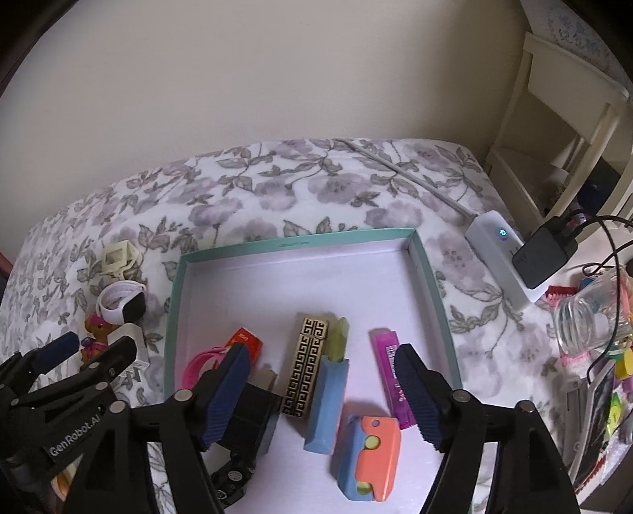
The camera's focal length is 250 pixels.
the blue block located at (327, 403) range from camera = 0.134 metres
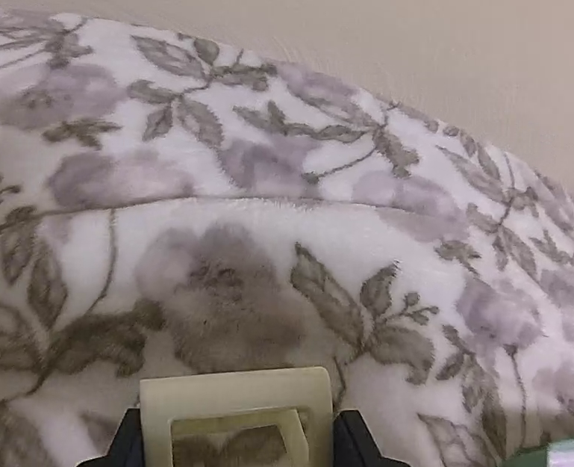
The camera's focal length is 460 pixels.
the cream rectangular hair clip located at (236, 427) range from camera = 0.113 metres
